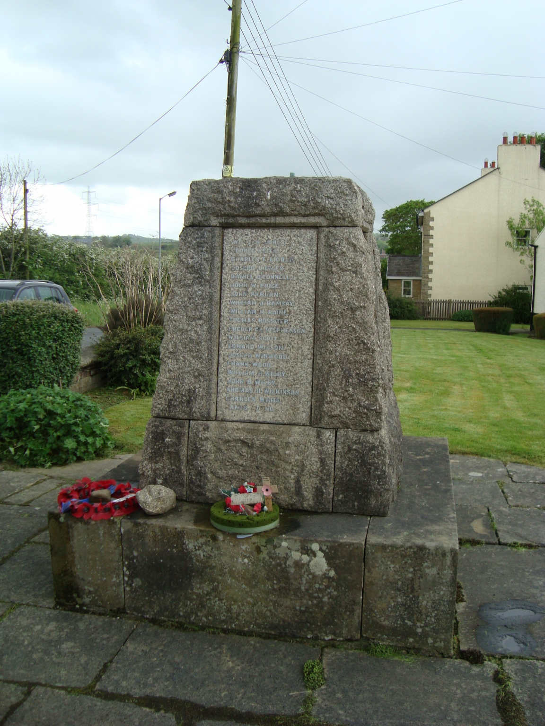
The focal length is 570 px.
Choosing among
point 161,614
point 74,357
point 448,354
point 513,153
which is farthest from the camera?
point 513,153

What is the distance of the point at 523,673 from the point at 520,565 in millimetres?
971

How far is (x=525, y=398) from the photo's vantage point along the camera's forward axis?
351 inches

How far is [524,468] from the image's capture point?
5.05 m

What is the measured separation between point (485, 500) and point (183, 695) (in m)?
2.80

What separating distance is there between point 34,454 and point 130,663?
3.13 metres

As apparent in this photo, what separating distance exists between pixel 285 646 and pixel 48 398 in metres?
3.62

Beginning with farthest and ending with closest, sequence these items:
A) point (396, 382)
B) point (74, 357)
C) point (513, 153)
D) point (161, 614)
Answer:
point (513, 153) → point (396, 382) → point (74, 357) → point (161, 614)

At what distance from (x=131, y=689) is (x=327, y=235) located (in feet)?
7.23

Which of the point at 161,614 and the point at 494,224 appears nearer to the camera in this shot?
the point at 161,614

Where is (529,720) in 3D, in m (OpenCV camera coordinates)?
(0.92, 1.29, 2.05)

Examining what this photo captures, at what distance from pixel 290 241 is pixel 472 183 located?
3144 cm

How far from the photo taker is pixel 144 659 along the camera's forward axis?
241 cm

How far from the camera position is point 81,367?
8352mm

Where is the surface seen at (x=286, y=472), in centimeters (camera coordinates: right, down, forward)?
(7, 57, 293)

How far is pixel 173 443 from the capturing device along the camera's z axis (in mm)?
3053

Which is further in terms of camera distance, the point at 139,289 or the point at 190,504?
the point at 139,289

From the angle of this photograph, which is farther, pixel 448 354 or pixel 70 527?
pixel 448 354

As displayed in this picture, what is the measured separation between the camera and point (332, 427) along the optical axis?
9.52 feet

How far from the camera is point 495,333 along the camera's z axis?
23.3 meters

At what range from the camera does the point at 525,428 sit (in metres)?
6.71

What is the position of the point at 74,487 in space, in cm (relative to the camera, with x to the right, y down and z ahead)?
(-102, 64, 293)

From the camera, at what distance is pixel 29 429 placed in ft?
16.9
